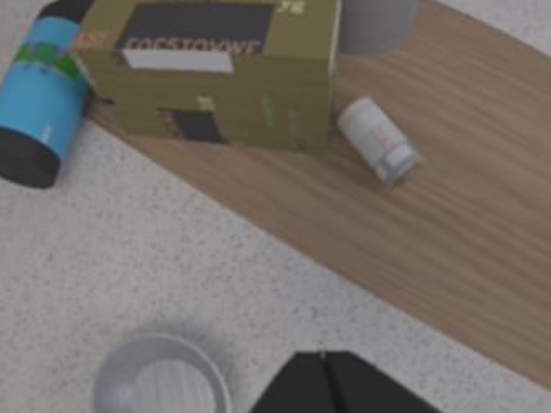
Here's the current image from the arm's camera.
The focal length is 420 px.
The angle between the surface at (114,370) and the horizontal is 66°.
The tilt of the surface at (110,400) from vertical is 27°.
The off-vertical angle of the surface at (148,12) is 90°.
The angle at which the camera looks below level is 68°.
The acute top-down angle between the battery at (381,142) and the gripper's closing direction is 57°.
